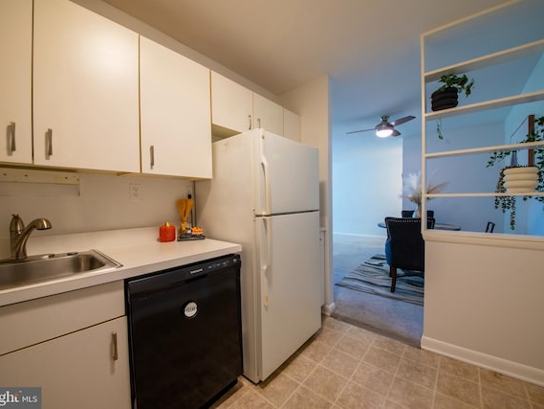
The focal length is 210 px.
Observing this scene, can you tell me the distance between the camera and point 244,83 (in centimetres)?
226

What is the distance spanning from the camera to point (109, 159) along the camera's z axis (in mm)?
1203

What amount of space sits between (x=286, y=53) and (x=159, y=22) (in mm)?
1005

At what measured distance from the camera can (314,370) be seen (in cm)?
151

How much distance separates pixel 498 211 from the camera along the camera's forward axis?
142 inches

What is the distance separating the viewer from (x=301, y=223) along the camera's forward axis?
5.50ft

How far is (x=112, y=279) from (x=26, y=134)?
76cm

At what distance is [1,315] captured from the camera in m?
0.75

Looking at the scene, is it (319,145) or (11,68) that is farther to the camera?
(319,145)

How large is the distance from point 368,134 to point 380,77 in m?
2.08

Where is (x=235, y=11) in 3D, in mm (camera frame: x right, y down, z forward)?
(-246, -1340, 1473)

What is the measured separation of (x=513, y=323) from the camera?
1352mm

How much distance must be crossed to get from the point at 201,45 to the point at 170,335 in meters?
2.15

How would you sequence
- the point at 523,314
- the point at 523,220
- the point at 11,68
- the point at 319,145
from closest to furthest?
the point at 11,68, the point at 523,314, the point at 319,145, the point at 523,220

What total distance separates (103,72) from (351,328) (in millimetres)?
2646

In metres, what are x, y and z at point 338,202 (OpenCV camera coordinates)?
(2.30, -0.07, 7.04)

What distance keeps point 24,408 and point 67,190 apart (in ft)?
3.38

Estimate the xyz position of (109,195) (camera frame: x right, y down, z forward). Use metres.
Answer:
(-1.09, -0.06, 1.47)

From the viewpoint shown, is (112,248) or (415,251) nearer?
(112,248)

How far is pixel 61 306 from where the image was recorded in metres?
0.85

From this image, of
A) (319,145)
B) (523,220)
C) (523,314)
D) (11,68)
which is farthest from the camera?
(523,220)

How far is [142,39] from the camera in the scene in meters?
1.30
